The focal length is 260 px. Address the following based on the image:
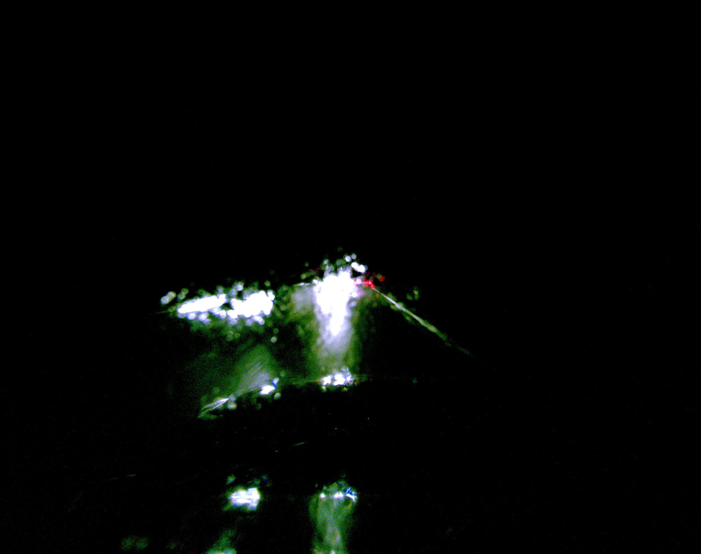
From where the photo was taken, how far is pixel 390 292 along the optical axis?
21.0 meters

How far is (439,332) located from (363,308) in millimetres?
6165

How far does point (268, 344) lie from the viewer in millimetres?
6059

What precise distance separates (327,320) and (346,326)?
4.91ft

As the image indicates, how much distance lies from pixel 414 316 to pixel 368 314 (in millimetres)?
1890

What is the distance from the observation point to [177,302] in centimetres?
984

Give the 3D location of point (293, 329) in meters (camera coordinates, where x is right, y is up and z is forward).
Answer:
(-1.84, -1.57, 7.77)

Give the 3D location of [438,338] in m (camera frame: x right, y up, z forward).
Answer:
(2.05, -1.54, 6.45)

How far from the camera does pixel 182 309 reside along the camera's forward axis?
32.5 ft

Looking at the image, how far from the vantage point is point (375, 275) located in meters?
27.3

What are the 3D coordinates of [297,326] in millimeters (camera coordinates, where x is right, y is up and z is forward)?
(-1767, -1554, 8020)

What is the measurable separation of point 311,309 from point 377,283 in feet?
51.0

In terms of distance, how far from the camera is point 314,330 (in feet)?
24.6

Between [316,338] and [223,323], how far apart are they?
3139 millimetres

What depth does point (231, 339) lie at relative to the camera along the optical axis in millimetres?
7594

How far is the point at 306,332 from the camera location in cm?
751

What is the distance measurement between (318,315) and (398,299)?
628 cm

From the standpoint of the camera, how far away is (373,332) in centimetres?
725
